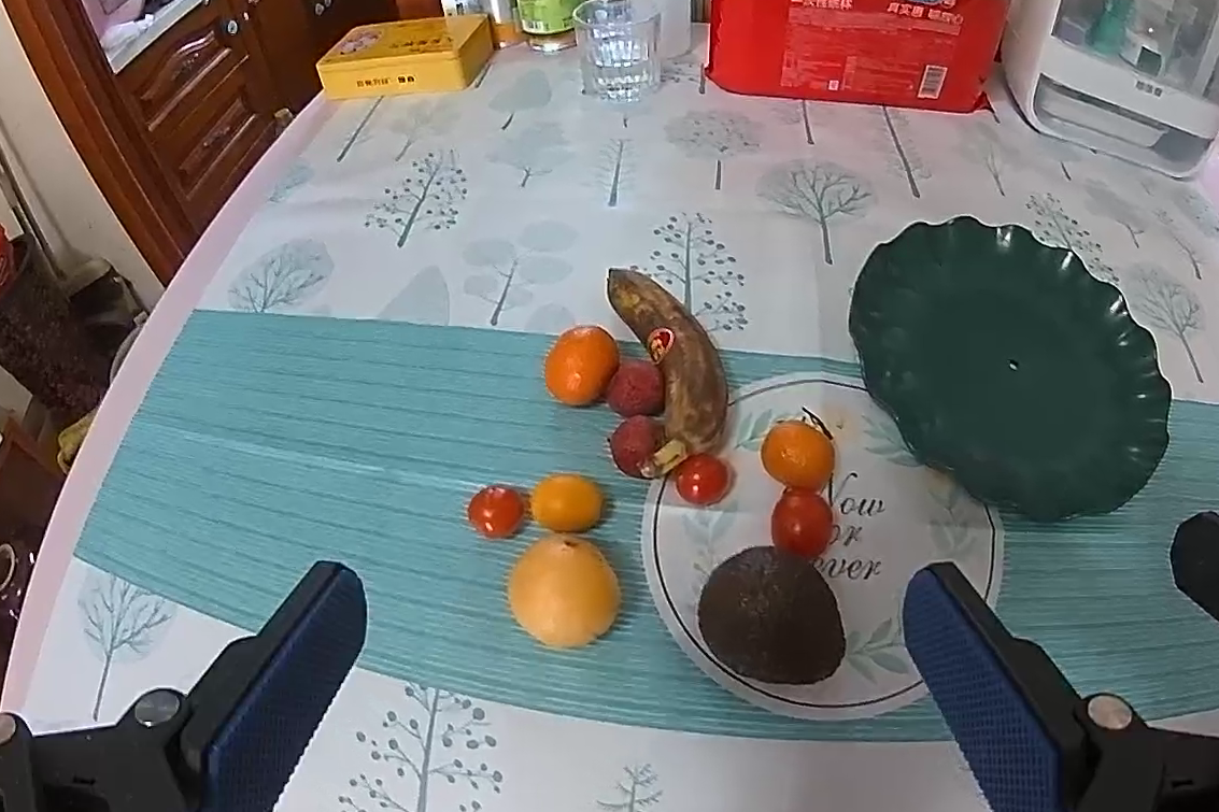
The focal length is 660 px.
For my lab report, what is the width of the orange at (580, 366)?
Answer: 3.7 cm
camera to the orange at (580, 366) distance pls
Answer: 37.0 cm
